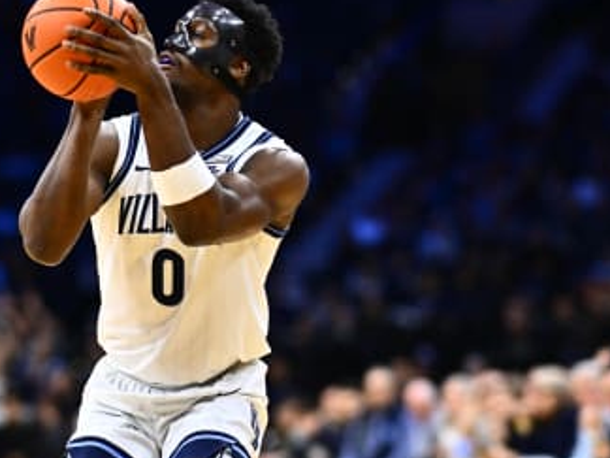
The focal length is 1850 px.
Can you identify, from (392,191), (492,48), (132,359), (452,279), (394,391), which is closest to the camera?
(132,359)

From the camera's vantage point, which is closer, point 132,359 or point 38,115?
point 132,359

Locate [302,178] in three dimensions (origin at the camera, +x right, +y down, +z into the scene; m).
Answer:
(-0.01, -0.15, 5.58)

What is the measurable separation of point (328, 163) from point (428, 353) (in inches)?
337

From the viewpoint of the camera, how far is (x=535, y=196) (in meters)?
22.9

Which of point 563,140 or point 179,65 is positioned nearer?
point 179,65

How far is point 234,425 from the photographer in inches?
216

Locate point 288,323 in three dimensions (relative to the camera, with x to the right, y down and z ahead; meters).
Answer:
(-0.20, 1.18, 23.28)

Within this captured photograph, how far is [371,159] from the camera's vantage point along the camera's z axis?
28.1 metres

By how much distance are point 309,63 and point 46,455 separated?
12221 millimetres

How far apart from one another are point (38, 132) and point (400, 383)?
1142 cm

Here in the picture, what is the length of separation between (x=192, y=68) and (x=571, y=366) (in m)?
12.5

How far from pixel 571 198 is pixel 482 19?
9.42 metres

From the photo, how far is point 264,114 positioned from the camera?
27386mm

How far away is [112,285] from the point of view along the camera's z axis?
18.5ft

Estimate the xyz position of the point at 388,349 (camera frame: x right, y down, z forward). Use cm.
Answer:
(90, 130, 2008)

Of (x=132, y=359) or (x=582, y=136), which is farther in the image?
(x=582, y=136)

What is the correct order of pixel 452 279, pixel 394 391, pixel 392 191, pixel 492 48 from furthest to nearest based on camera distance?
pixel 492 48 → pixel 392 191 → pixel 452 279 → pixel 394 391

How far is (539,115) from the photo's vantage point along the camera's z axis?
26992mm

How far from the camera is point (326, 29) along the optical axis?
30.9 metres

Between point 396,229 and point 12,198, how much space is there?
630cm

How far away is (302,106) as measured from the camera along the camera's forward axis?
2858cm

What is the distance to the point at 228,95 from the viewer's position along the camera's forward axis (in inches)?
227
